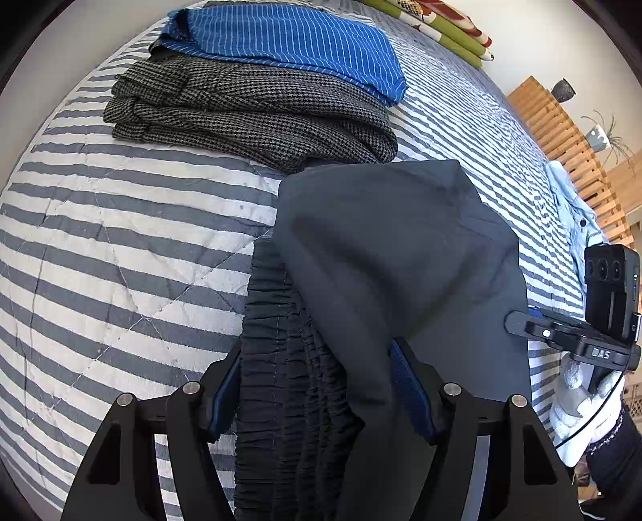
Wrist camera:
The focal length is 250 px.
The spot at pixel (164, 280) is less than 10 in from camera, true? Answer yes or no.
yes
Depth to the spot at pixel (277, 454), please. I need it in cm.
9.1 cm
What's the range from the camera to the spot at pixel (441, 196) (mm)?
187 mm
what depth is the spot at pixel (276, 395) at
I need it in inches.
3.9 in
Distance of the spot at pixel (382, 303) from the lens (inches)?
5.3 in
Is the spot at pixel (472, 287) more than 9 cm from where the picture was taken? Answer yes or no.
yes
